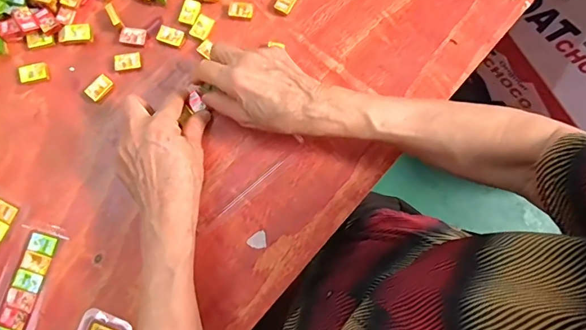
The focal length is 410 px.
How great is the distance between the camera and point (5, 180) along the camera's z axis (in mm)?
378

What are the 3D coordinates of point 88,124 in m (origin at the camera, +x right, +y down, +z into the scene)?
(-0.206, -0.041, 0.395)

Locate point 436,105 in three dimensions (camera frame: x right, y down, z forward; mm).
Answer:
(122, -52, 362)

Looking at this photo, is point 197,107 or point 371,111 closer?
point 371,111

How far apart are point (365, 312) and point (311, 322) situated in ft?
0.28

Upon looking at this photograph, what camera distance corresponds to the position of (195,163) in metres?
0.35

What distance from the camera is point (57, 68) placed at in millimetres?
398

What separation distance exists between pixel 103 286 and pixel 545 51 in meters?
0.93

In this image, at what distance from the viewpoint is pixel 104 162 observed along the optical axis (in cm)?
38.6

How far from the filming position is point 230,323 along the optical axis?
37.6cm

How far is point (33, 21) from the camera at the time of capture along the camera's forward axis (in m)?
0.39

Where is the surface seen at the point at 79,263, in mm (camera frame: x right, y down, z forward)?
(-200, 91, 374)

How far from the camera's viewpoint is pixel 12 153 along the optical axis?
1.261 feet

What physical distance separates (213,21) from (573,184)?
1.111 ft

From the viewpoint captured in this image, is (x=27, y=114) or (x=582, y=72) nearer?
(x=27, y=114)

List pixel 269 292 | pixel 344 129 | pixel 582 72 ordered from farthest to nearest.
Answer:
pixel 582 72, pixel 269 292, pixel 344 129

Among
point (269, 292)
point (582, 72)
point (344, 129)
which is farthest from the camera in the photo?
point (582, 72)

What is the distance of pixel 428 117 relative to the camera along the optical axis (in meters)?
0.35

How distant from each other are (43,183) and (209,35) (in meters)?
0.22

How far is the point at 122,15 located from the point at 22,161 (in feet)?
0.59

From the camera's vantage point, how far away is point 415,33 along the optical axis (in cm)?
43.1

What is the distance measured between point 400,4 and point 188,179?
0.947 feet

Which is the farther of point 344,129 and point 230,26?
point 230,26
